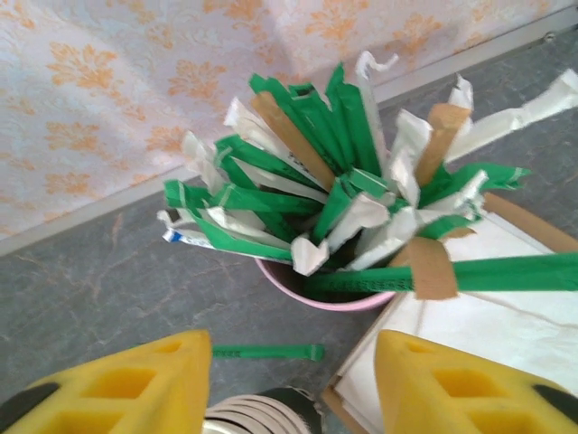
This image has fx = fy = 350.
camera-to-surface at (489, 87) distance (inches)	14.3
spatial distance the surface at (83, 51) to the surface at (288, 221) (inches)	8.4
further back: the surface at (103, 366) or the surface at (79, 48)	surface at (79, 48)
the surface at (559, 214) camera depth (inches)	12.4
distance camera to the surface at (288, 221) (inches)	9.8
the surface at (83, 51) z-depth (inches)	10.9
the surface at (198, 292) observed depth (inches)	15.1
